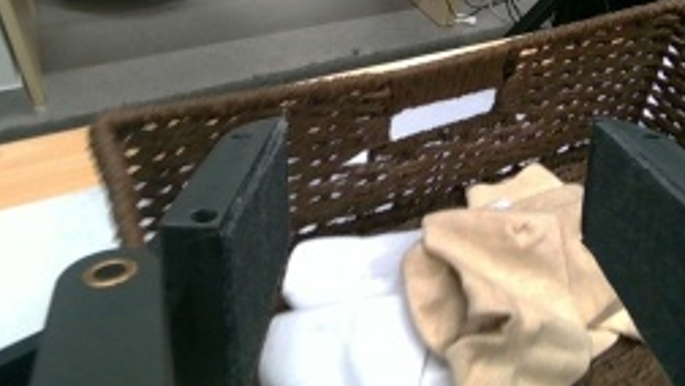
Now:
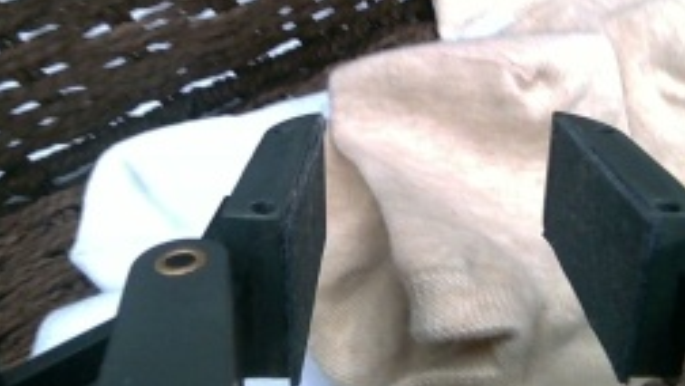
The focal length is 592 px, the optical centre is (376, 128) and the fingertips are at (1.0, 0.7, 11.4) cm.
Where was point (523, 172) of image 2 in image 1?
[513, 274]
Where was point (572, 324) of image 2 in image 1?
[535, 334]
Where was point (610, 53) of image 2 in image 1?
[556, 223]
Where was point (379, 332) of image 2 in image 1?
[450, 324]
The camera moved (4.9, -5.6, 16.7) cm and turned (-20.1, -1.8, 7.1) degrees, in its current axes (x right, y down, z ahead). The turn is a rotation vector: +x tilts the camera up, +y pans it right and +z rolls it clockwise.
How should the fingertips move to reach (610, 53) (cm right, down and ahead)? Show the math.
Same point in image 1: (556, 223)
Lens distortion: small
With the camera's turn undone = (556, 223) rotated by (20.1, 1.8, -7.1) degrees = (577, -11)
Parallax in y = -11 − 53 = -64 px
Pixels from centre = -11 − 128 = -139 px
Depth = (focal length × move down − pixels from centre × move ahead) / parallax = (592 × (-5.6) − (-139) × 16.7) / (-64) = (-3315.2 − (-2321.3)) / (-64) = -993.9 / (-64) = 15.5 cm
Right of the camera = (x − centre x) × depth / focal length = (610 − 376) × 15.5 / 592 = 6.1 cm
Down from the camera = (y − centre y) × depth / focal length = (53 − 128) × 15.5 / 592 = -2.0 cm
Offset = (right, down, depth) − fingertips = (6.1, -2.0, 15.5) − (1.0, 0.7, 11.4) = (5.1, -2.7, 4.1) cm
Between the fingers? no
